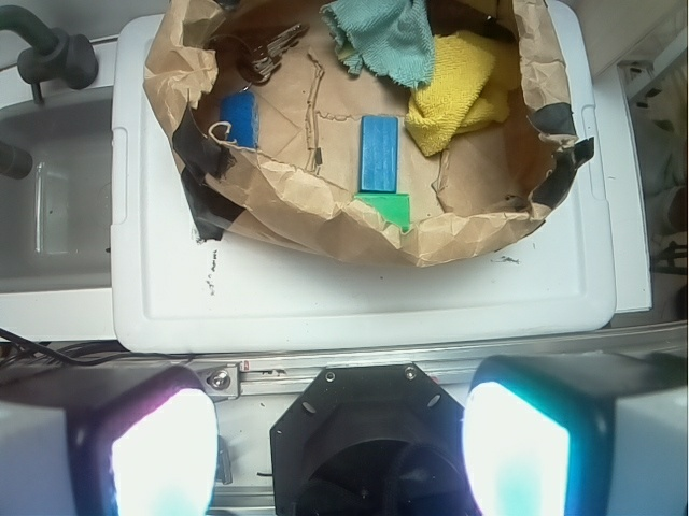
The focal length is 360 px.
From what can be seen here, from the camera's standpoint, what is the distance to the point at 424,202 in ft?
0.918

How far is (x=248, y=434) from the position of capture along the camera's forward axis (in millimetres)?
274

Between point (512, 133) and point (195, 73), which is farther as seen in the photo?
point (512, 133)

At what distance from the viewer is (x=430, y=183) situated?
0.281 m

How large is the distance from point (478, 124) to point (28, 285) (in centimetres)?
40.1

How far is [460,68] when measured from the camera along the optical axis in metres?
0.249

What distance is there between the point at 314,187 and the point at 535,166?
18.7cm

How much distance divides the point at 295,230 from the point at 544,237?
0.207 metres

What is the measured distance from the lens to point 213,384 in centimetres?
27.0

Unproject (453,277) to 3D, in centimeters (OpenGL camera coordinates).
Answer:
(9.8, -1.1, -27.4)

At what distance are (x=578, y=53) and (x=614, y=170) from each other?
0.106 metres

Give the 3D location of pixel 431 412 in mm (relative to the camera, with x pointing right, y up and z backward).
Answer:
(75, -108, -253)

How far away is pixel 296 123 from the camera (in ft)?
0.937

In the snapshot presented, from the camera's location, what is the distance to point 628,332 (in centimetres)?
26.9

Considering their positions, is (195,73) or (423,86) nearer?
(195,73)

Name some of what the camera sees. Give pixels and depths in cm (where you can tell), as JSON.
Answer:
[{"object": "green block", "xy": [388, 206]}, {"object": "blue block", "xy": [378, 154], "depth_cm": 27.3}]

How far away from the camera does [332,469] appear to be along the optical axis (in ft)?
0.635

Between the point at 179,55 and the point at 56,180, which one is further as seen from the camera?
the point at 56,180
